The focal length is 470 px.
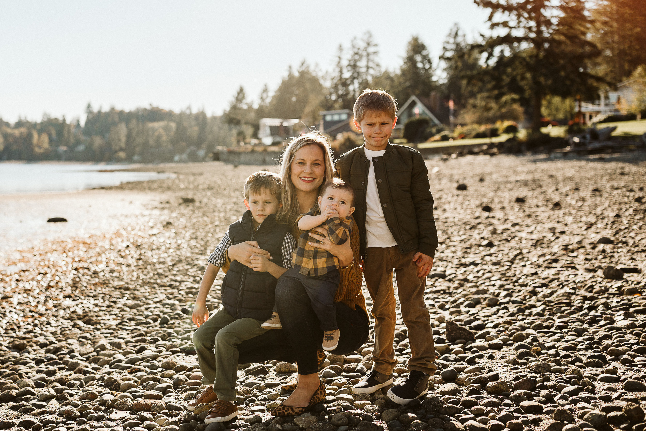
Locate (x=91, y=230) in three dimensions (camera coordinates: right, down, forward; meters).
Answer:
(-6.06, 0.40, 12.31)

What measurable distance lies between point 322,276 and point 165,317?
2.83 m

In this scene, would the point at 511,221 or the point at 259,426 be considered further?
the point at 511,221

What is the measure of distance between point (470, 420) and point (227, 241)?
186 centimetres

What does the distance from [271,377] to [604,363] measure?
8.01 ft

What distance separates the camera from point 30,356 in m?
4.25

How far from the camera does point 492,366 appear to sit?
3.50m

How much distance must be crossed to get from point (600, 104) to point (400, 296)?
2378 inches

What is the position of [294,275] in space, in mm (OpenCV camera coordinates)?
(-180, 372, 2928)

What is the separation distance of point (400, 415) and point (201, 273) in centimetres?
485

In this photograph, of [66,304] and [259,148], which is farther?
[259,148]

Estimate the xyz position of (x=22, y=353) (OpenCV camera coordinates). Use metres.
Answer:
(-2.79, 1.28, 4.36)

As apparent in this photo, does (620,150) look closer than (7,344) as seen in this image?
No

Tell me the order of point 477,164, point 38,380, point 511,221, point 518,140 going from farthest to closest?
point 518,140 > point 477,164 > point 511,221 > point 38,380

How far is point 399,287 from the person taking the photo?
131 inches

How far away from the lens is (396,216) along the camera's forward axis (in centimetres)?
318

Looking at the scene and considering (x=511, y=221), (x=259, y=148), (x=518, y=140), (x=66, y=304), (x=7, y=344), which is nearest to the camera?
(x=7, y=344)

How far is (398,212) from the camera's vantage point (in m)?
3.18

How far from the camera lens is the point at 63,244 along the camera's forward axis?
10375 mm

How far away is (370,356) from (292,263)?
1308 mm

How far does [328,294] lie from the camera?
2912 mm

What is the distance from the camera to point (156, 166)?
7019 centimetres

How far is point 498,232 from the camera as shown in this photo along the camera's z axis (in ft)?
27.5
